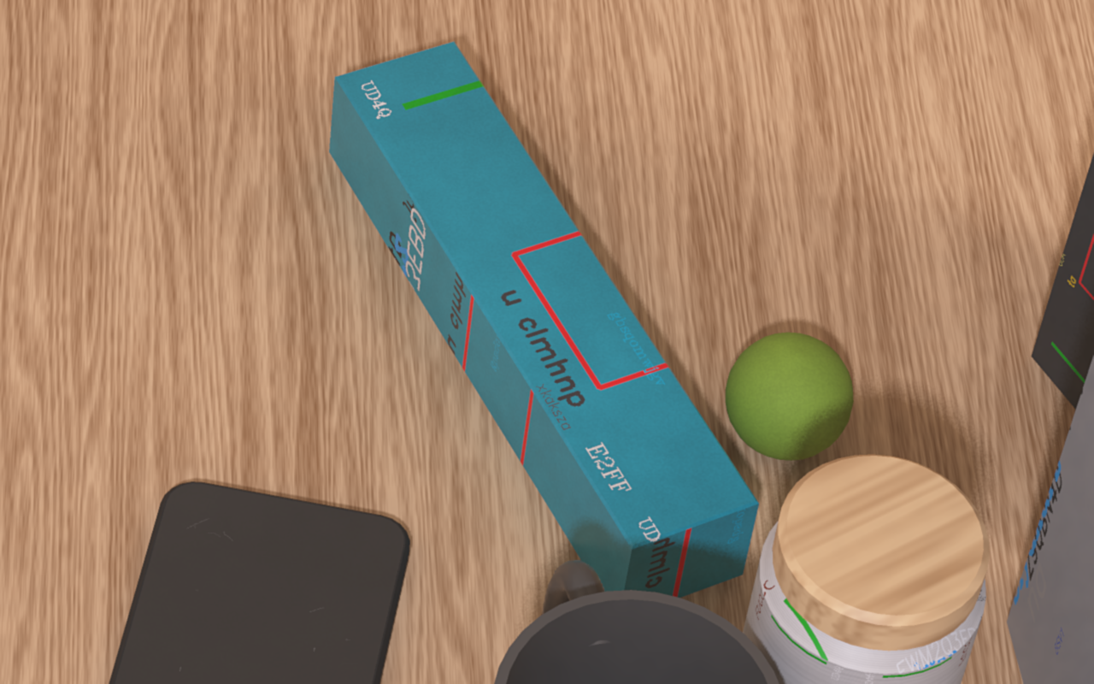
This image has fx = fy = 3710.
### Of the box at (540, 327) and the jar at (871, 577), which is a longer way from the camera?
The box.

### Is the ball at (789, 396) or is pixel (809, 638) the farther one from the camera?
The ball at (789, 396).

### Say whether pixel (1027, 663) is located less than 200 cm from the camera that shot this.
Yep.

